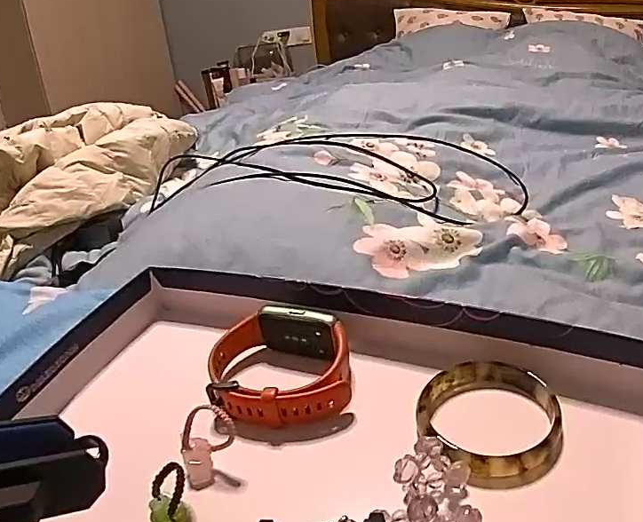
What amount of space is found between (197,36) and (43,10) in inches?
33.55

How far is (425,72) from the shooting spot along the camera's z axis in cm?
138.8

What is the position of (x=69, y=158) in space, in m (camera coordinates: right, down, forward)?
(-0.415, -0.193, 0.844)

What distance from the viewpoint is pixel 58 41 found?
2211mm

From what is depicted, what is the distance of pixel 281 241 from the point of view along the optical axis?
20.84 inches

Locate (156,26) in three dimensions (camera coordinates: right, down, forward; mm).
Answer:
(-867, -1337, 2717)

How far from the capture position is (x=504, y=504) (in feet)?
0.58

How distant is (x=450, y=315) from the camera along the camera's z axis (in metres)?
0.24

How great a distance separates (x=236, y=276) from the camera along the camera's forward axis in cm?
29.9

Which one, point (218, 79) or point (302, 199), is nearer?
point (302, 199)

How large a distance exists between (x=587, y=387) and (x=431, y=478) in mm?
100

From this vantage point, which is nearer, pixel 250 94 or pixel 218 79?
pixel 250 94

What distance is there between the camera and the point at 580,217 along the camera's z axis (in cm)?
67.8

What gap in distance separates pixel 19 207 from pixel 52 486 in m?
0.75

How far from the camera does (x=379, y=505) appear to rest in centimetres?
18.5

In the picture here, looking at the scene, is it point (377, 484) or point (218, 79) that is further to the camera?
point (218, 79)

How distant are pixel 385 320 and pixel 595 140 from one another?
0.89 meters

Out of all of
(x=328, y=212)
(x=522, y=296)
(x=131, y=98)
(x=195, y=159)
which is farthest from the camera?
(x=131, y=98)

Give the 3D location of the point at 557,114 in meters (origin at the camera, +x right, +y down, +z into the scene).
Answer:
(0.458, -0.314, 0.996)

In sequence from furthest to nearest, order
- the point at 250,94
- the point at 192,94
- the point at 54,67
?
the point at 192,94 > the point at 54,67 > the point at 250,94

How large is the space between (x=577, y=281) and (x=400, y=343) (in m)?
0.35

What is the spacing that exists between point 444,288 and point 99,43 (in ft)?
8.31

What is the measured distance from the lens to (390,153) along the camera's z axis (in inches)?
30.10
